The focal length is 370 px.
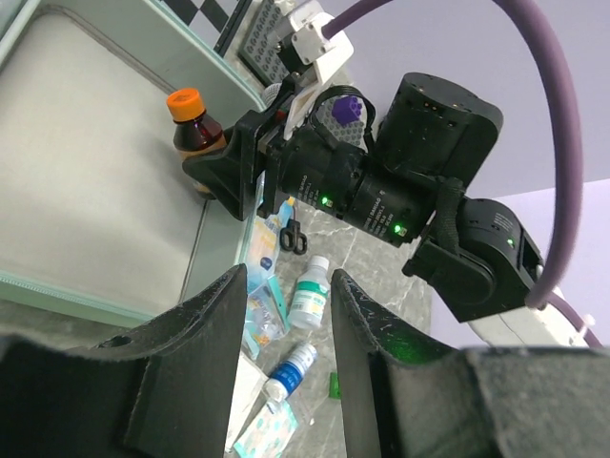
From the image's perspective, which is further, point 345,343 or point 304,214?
point 304,214

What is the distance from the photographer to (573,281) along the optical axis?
31.96 inches

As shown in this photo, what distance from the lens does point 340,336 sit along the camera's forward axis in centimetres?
11.2

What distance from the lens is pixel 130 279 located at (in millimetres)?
346

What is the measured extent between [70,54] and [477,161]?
351 mm

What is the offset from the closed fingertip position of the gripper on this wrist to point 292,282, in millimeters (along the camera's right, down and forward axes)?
(-10, 55, 381)

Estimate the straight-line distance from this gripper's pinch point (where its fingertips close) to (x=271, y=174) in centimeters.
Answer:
14.7

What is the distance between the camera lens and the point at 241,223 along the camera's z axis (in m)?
0.366

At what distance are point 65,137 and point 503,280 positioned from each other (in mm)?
364

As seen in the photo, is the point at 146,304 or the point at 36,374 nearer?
the point at 36,374

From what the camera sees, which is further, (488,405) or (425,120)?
(425,120)

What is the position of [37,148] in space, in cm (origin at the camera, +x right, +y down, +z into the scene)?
(-21.7, -6.8, 30.0)

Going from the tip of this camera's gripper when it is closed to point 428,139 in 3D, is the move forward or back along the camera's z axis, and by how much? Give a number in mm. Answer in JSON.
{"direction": "forward", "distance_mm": 87}

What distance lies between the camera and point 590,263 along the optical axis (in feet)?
2.649

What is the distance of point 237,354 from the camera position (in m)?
0.131

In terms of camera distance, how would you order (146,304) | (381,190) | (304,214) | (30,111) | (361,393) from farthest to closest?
(304,214) > (146,304) > (30,111) > (381,190) > (361,393)

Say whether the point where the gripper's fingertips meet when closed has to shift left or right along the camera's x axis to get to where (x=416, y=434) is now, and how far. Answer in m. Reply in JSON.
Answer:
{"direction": "right", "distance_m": 0.021}

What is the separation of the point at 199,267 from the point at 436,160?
0.254 metres

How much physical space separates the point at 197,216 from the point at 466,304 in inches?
11.22

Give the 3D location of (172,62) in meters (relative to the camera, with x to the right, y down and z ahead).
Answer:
(-0.129, -0.167, 0.367)

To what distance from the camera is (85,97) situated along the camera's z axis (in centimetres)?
33.6

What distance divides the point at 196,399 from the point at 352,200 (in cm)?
21.6

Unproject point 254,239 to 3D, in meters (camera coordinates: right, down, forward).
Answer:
(-0.061, 0.009, 0.464)

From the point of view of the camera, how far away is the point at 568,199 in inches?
6.30

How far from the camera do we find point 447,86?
9.24 inches

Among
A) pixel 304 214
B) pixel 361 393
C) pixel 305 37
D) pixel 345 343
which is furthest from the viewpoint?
pixel 304 214

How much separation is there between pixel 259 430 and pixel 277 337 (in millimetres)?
109
